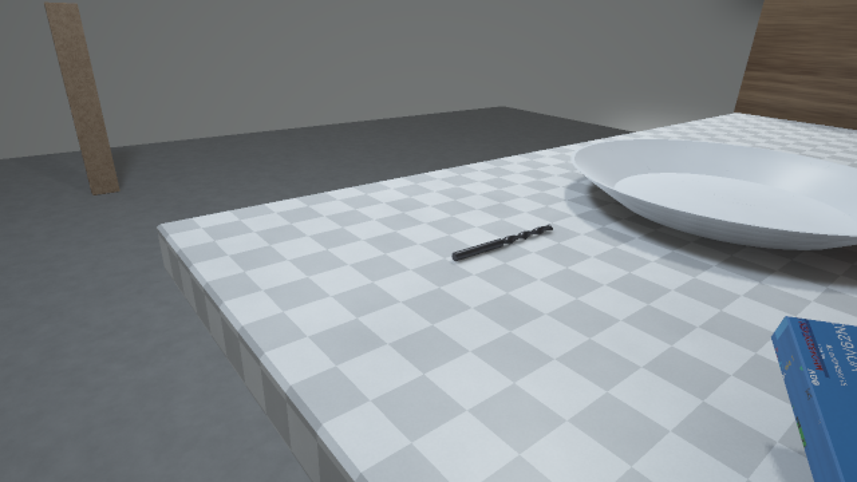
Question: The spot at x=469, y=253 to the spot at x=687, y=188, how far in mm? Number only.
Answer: 212

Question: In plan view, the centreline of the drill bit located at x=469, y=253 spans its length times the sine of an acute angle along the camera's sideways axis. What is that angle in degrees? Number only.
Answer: 52

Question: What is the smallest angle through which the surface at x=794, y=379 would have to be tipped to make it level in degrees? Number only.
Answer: 90

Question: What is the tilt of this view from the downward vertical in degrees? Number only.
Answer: 66

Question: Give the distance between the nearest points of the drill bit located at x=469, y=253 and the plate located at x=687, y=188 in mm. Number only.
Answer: 42

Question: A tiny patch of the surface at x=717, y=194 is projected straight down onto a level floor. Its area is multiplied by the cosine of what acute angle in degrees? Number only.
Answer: 0

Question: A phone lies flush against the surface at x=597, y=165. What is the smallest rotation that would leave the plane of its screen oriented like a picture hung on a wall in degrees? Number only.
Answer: 56

